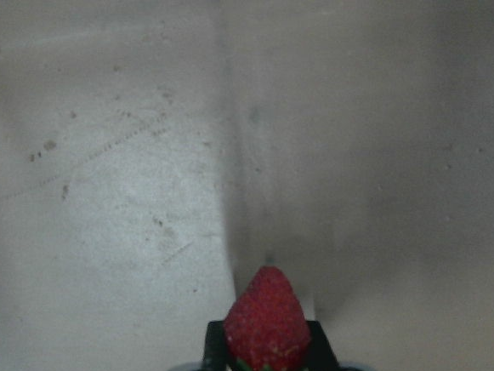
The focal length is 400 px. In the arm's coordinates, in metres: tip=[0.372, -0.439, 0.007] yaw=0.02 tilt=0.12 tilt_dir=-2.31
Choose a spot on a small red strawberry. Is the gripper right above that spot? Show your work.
Small red strawberry: at (268, 332)
Where the gripper would land: (264, 339)
Offset right in the image ≈ 0.002 m
Offset up in the image ≈ 0.021 m
Image right, in the arm's axes = (cos(yaw), sin(yaw)) = (cos(0.02), sin(0.02)) = (1.000, 0.020)
Image up, in the arm's axes = (-sin(yaw), cos(yaw)) = (-0.020, 1.000)
Move = offset right × image right + offset up × image up = 0.002 × (1.000, 0.020) + 0.021 × (-0.020, 1.000) = (0.002, 0.021) m
Goal = tip + move = (0.372, -0.439) + (0.002, 0.021) = (0.374, -0.418) m
Distance to move = √(0.002² + 0.021²) = 0.021 m
Lined up (within 0.02 m)? 0.021 ≥ 0.02, so no
